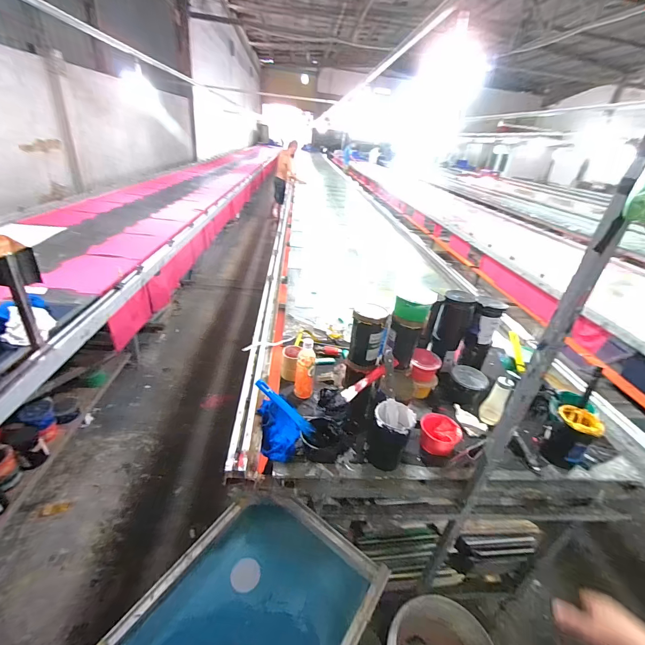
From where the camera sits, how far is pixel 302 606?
0.756 m

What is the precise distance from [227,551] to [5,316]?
1.321 m

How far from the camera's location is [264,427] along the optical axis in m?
1.020

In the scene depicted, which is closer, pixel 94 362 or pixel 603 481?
pixel 603 481

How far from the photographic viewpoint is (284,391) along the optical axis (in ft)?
3.934

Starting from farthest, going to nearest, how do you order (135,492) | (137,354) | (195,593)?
1. (137,354)
2. (135,492)
3. (195,593)

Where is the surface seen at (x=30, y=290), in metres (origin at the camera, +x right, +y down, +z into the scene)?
(-1.469, -0.162, 1.667)

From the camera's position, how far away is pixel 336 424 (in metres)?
0.976

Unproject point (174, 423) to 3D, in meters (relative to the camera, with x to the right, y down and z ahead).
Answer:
(-0.926, 0.631, 2.079)

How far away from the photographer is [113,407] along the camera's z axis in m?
2.188

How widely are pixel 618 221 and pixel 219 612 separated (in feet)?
3.581

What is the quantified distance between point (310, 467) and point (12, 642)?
131.8 centimetres

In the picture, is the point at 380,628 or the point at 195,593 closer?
the point at 195,593

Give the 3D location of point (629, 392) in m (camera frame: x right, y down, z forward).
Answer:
(1.716, 0.390, 1.855)

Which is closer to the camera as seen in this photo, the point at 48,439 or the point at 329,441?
the point at 329,441

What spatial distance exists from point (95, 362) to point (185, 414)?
654 millimetres

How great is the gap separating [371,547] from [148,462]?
1.320 m

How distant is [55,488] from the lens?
1.765m

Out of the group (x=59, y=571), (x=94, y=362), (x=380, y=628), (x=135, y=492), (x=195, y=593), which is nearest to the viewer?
(x=195, y=593)

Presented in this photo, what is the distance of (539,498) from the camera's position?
3.204 feet

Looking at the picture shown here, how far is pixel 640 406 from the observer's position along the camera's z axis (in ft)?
5.964

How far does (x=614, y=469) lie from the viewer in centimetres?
99.1

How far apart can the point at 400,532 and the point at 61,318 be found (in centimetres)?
178.0
